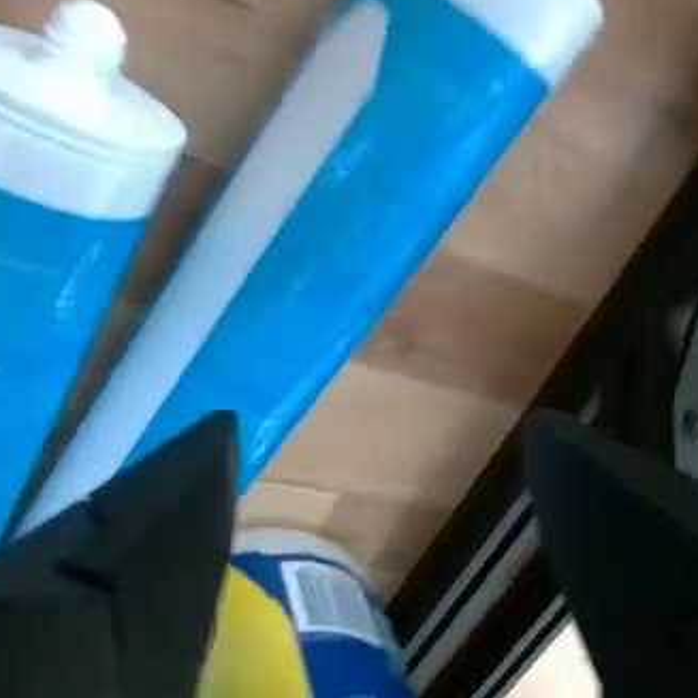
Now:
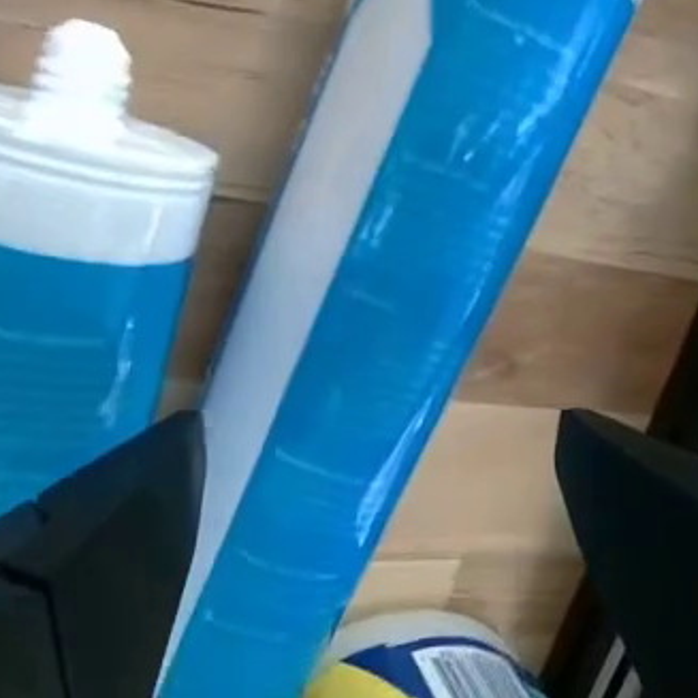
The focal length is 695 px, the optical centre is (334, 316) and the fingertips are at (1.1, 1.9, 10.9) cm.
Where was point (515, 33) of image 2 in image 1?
[445, 93]
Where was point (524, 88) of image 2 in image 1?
[442, 136]
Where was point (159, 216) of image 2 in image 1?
[125, 183]
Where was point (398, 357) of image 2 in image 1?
[308, 322]
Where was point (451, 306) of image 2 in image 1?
[359, 293]
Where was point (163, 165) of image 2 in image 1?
[137, 145]
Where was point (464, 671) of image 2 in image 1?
[320, 584]
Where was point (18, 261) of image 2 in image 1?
[1, 199]
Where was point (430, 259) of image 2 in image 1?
[348, 251]
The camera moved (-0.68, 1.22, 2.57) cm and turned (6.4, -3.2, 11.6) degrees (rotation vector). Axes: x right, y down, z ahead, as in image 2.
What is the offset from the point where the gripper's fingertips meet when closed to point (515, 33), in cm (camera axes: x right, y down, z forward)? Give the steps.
In image 1: (445, 93)
Lens distortion: small
Corrected for the turn = (445, 93) rotated by (-6.4, 3.2, -11.6) degrees = (442, 153)
Disparity in y = 153 - 33 = 120 px
Pixels from centre = 153 - 316 = -163 px
Depth = (focal length × move down - pixels from centre × move ahead) / disparity = (695 × 1.22 - (-163) × 2.57) / 120 = (847.9 - (-418.91)) / 120 = 1266.81 / 120 = 10.6 cm
Right of the camera = (x - centre x) × depth / focal length = (515 - 334) × 10.6 / 695 = 2.8 cm
Down from the camera = (y - centre y) × depth / focal length = (33 - 316) × 10.6 / 695 = -4.3 cm
Offset = (right, down, depth) - fingertips = (2.8, -4.3, 10.6) - (1.1, 1.9, 10.9) = (1.7, -6.2, -0.3) cm
Between the fingers? no
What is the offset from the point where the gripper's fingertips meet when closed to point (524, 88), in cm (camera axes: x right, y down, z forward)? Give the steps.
In image 1: (442, 136)
Lens distortion: small
Corrected for the turn = (442, 136) rotated by (-6.4, 3.2, -11.6) degrees = (449, 194)
Disparity in y = 194 - 88 = 106 px
Pixels from centre = 194 - 316 = -122 px
Depth = (focal length × move down - pixels from centre × move ahead) / disparity = (695 × 1.22 - (-122) × 2.57) / 106 = (847.9 - (-313.54)) / 106 = 1161.44 / 106 = 11.0 cm
Right of the camera = (x - centre x) × depth / focal length = (524 - 334) × 11.0 / 695 = 3.0 cm
Down from the camera = (y - centre y) × depth / focal length = (88 - 316) × 11.0 / 695 = -3.6 cm
Offset = (right, down, depth) - fingertips = (3.0, -3.6, 11.0) - (1.1, 1.9, 10.9) = (1.9, -5.5, 0.1) cm
Between the fingers? no
